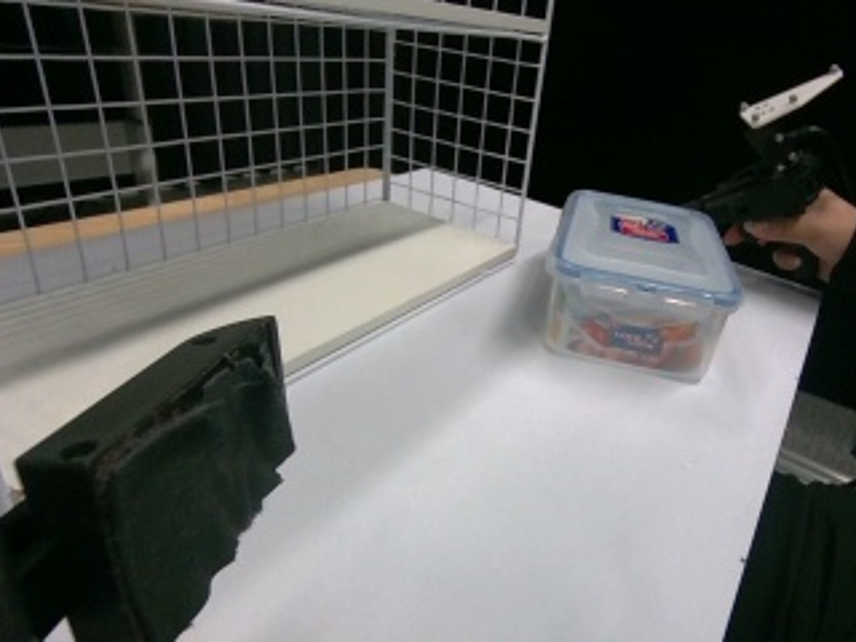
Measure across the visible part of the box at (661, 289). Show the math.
Real size ≈ 11.7 cm
Opposite edges: (549, 264), (737, 307)
Size in the image = √((737 - 549)² + (307 - 264)²) = 193 px
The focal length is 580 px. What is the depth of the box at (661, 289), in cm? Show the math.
Distance = focal length · real size / size in the image = 580 · 11.7 / 193 = 35.2 cm
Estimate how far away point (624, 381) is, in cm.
37.5
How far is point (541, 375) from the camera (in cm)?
36.8
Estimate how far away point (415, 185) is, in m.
0.696
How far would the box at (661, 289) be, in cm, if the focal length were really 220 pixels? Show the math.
Distance = focal length · real size / size in the image = 220 · 11.7 / 193 = 13.3 cm
